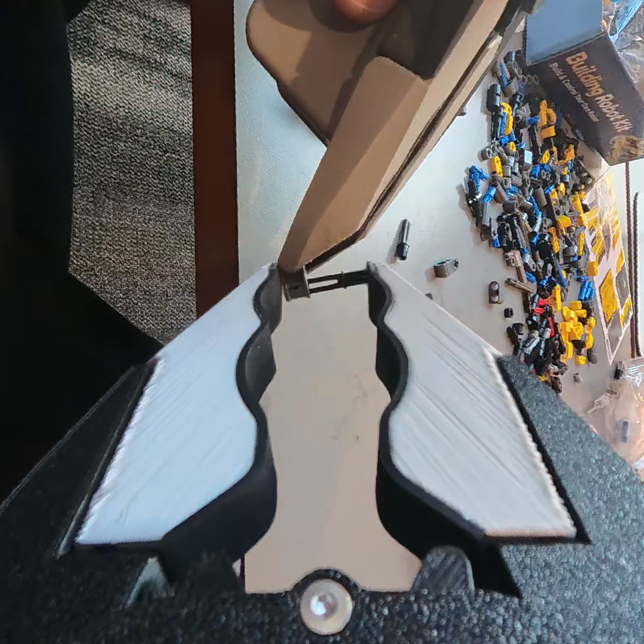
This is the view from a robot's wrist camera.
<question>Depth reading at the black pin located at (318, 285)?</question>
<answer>15.2 centimeters.</answer>
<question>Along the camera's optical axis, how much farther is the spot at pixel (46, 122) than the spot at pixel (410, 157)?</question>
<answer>19.7 centimeters.</answer>
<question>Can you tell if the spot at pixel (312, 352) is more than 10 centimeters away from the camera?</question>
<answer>Yep.</answer>
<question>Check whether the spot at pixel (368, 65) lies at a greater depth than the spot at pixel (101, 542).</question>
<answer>Yep.</answer>
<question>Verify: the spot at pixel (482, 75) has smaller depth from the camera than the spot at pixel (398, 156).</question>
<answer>Nope.</answer>
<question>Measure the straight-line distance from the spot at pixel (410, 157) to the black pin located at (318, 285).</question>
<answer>5.1 centimeters.</answer>
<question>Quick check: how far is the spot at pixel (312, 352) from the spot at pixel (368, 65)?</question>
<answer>11.4 centimeters.</answer>
